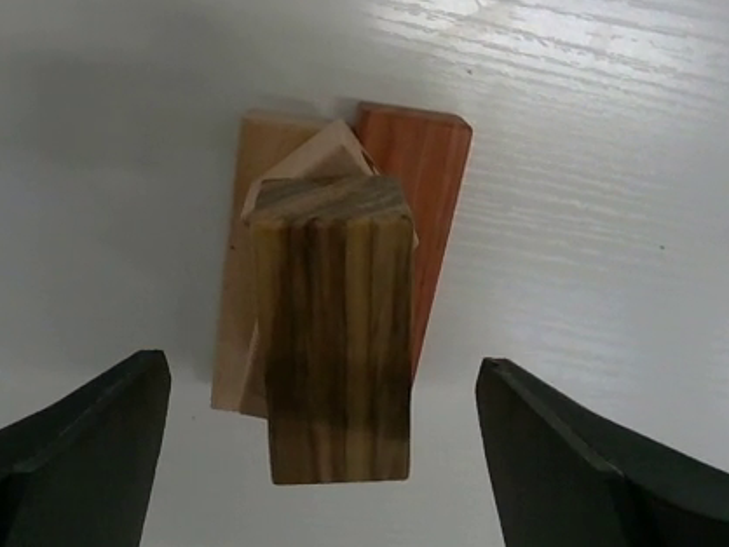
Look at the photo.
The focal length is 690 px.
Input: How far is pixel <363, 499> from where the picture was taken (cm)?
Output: About 24.1cm from the camera.
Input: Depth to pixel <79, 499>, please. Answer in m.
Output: 0.095m.
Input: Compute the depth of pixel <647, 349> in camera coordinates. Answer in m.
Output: Pixel <647, 349> sits about 0.224m away.
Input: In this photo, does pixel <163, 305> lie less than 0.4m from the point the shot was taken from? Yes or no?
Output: yes
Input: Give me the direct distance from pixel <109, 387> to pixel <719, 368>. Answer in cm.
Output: 19.6cm
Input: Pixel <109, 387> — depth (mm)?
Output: 115mm, roughly.
